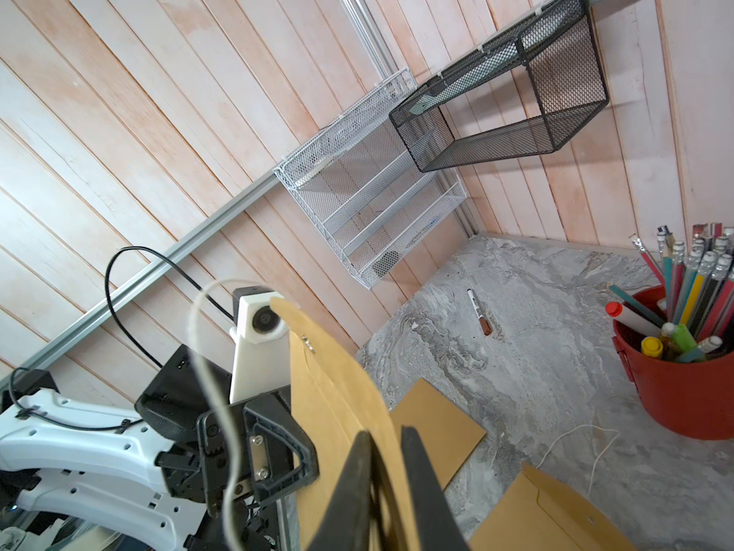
Lateral shift needed to align the end effector with the red pencil cup? Give it in mm.
Answer: Right: 283 mm.
